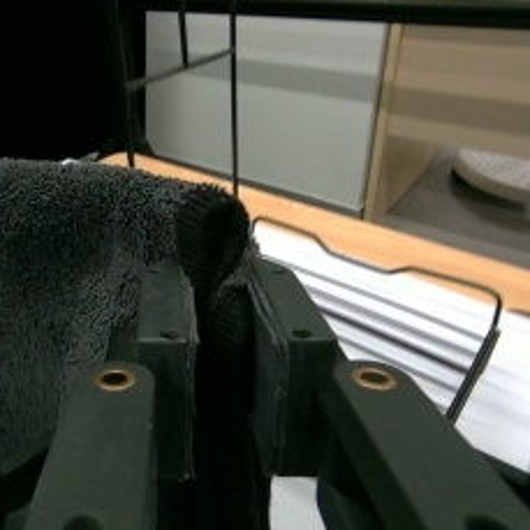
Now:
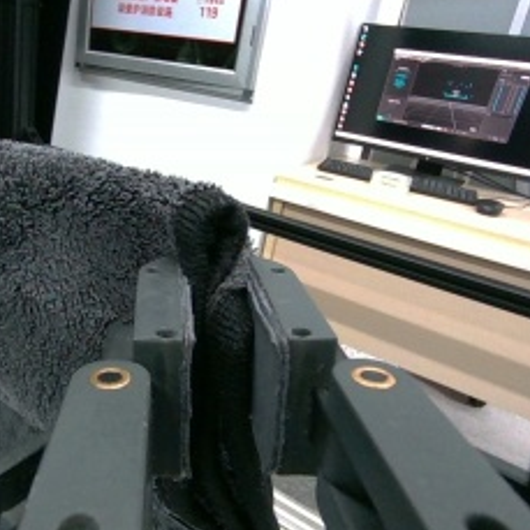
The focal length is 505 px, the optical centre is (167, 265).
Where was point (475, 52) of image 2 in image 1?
out of view
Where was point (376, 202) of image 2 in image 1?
out of view
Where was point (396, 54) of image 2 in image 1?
out of view
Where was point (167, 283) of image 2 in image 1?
moved
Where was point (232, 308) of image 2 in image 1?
on the gripper
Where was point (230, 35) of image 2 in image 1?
out of view
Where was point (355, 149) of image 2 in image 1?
out of view
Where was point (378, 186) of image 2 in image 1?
out of view
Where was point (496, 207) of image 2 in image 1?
out of view
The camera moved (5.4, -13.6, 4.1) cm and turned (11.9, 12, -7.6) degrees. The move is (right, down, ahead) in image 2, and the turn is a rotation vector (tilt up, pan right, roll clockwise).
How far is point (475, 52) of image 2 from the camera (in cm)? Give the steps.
In image 1: out of view, so can't triangulate
Depth ~ 138.4 cm
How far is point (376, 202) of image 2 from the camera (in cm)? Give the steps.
In image 1: out of view, so can't triangulate
Depth ~ 123.4 cm
